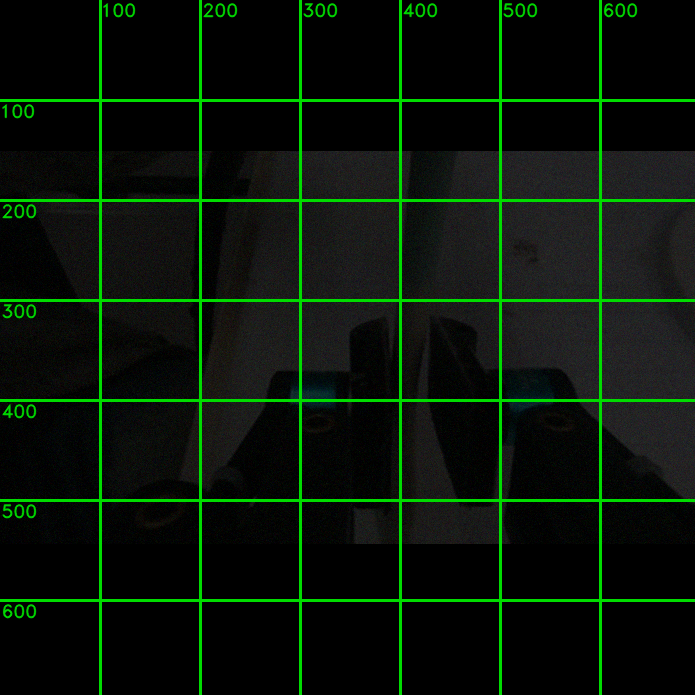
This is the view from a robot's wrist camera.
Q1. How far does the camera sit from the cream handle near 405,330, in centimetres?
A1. Roughly 10.5 cm

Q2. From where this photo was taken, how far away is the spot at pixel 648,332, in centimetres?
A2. Roughly 22.3 cm

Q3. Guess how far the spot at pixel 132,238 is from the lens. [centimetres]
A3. Roughly 121.7 cm

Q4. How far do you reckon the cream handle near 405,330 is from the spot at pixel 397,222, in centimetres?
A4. Roughly 19.0 cm

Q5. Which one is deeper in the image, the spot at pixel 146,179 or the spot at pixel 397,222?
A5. The spot at pixel 146,179

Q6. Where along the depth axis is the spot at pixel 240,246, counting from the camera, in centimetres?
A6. Roughly 26.7 cm

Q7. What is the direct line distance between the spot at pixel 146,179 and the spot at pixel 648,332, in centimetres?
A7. Roughly 148.5 cm

